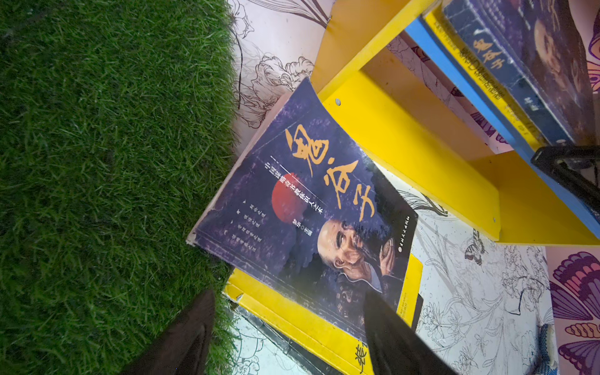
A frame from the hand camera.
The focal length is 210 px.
**Someone faces the lens and wants the turf. Starting from the yellow book at x=440, y=26, which way should they reach, their left or right?**
Right

**If a detector's box slid from the dark book at x=522, y=35 onto the turf by mistake, did it slide left or right?**
Left

**Moving the dark book at x=522, y=35 the least distance sideways to touch a side border, which border, left or right, would it touch?**
Right

